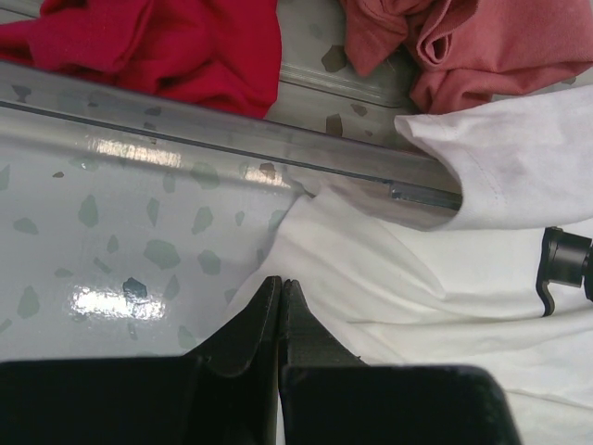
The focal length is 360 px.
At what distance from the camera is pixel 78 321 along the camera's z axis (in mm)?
195

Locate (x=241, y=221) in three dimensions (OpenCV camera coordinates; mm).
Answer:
(-36, -3, 211)

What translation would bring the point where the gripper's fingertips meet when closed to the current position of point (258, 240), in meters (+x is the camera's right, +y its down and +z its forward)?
(-0.018, -0.016, 0.066)

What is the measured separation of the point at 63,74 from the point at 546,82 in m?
0.212

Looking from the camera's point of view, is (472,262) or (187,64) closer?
(187,64)

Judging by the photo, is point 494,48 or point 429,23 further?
point 494,48

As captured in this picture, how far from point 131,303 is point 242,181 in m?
0.093

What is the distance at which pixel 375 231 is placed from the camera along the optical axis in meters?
0.224

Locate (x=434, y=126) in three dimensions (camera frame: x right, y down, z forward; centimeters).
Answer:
(6.0, -4.5, 16.3)

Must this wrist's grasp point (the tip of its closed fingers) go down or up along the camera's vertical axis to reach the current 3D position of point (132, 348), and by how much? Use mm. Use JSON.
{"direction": "down", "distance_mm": 45}

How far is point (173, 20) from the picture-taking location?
13.5 centimetres

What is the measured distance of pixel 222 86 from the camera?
152mm

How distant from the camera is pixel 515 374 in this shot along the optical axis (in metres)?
0.264

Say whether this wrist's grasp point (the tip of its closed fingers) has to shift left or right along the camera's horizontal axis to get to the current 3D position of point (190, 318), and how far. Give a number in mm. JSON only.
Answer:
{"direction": "left", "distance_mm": 57}

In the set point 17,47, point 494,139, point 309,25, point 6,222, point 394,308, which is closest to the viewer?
point 17,47

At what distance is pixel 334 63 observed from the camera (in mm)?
216

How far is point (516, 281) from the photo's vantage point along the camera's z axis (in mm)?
259

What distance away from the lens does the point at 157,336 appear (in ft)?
0.673

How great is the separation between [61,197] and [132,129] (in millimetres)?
109

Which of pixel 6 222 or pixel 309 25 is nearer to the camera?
pixel 6 222

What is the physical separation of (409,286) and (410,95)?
0.120m

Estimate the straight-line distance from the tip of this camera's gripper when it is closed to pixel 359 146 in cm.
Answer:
6.3

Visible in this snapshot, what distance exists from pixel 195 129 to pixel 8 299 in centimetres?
15.4

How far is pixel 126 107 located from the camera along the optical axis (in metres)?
0.112

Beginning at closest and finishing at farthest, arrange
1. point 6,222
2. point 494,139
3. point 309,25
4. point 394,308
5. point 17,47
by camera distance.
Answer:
point 17,47
point 494,139
point 6,222
point 309,25
point 394,308

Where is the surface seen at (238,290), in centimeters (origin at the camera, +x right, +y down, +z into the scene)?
(-3.8, 3.8, 21.4)

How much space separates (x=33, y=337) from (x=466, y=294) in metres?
0.265
